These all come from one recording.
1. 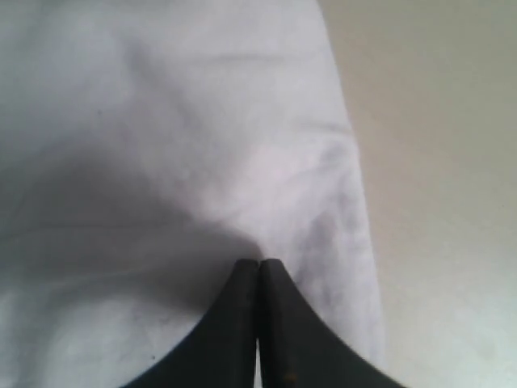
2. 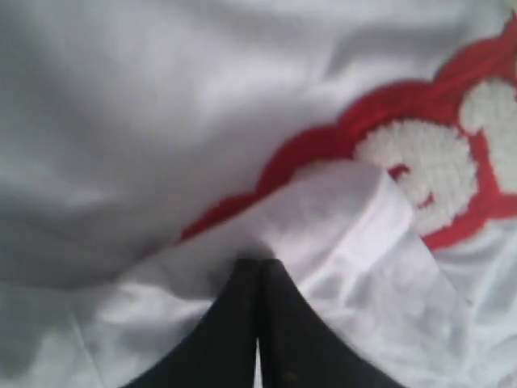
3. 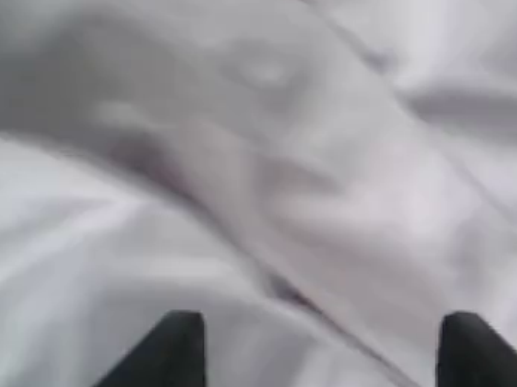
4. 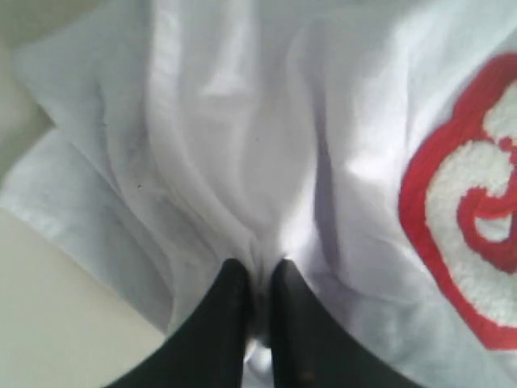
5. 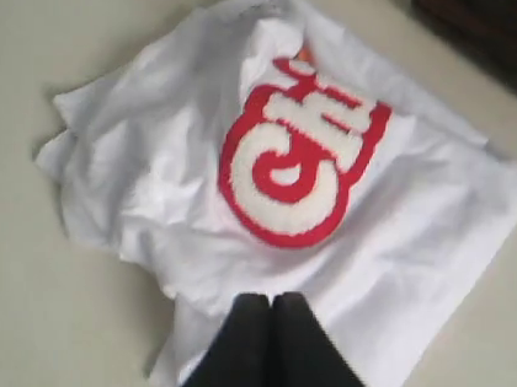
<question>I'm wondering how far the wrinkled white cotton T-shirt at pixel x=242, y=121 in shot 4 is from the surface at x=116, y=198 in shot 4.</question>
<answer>5.6 centimetres.</answer>
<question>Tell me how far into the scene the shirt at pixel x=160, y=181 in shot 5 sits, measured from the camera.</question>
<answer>36.8 centimetres.</answer>
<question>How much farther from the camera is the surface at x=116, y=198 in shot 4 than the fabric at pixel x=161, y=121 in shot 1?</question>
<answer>3.5 centimetres.</answer>
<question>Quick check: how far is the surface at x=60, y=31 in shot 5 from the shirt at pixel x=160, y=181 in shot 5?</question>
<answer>19.5 centimetres.</answer>
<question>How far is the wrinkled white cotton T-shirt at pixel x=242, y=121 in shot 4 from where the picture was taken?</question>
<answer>14.2 centimetres.</answer>
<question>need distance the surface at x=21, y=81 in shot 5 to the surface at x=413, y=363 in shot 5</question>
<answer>34.3 centimetres.</answer>
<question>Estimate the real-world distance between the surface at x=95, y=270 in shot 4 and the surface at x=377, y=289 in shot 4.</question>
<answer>10.6 centimetres.</answer>
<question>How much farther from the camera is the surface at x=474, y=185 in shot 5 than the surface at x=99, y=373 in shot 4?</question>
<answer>24.5 centimetres.</answer>
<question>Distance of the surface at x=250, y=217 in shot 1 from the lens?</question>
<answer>12.4 centimetres.</answer>
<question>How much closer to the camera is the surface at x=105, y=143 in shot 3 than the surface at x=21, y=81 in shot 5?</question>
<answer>27.5 centimetres.</answer>
